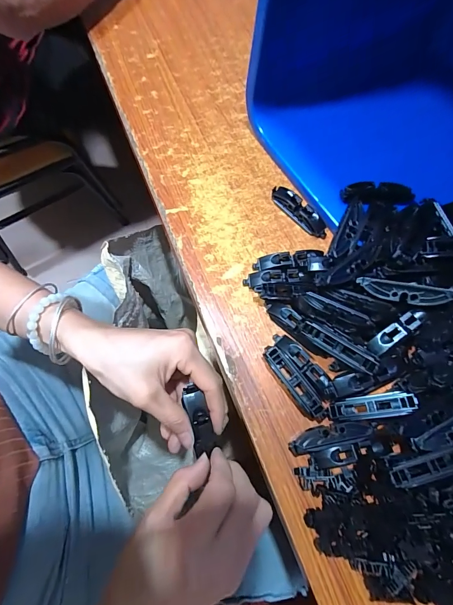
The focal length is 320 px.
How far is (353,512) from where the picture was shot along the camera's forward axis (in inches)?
10.83

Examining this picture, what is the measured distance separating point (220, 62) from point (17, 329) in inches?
17.55

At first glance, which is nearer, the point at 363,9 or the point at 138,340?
the point at 138,340

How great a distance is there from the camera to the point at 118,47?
0.45 m

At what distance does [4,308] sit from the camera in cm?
27.0

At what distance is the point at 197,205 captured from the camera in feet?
1.26

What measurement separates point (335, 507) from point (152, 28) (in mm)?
641

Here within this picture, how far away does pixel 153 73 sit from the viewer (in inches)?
17.63

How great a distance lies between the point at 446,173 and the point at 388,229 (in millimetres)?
196

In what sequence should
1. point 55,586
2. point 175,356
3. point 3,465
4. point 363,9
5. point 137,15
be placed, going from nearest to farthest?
point 175,356 → point 3,465 → point 55,586 → point 363,9 → point 137,15

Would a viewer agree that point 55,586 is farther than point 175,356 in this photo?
Yes

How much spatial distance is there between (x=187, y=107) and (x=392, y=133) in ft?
0.93

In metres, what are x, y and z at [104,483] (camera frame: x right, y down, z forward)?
(-0.157, 0.233, 0.406)

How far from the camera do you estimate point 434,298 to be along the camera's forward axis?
0.974ft

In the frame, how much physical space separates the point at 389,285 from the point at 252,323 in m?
0.14

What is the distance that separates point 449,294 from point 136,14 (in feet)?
1.89

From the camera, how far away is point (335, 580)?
0.27 metres

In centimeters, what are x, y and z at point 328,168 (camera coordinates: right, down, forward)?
(14.6, -19.3, 46.8)

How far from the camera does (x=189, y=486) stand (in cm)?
21.9

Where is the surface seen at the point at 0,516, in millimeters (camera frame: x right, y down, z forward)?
(-203, 192, 280)

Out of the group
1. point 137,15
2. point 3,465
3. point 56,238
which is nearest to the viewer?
point 3,465

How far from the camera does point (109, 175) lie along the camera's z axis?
3.707ft
